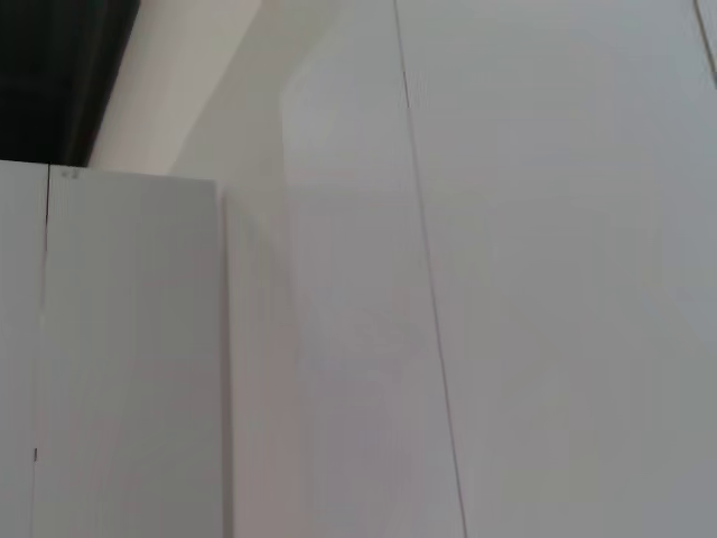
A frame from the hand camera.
1. Please report the distance between the lens and the surface at (15, 176).
About 1.49 m
2. Which is farther from the spot the photo was taken from, the surface at (596, 442) or the surface at (71, 224)?
The surface at (71, 224)
3. Report the depth value at the surface at (130, 83).
About 2.86 m
4. whats closer to the camera the surface at (12, 397) or the surface at (525, 502)
The surface at (525, 502)
5. If I'm looking through this camera, how far away is the surface at (540, 399)?
About 0.62 m
6. Measure the surface at (596, 442) to the surface at (525, 502), straight line.
About 0.11 m
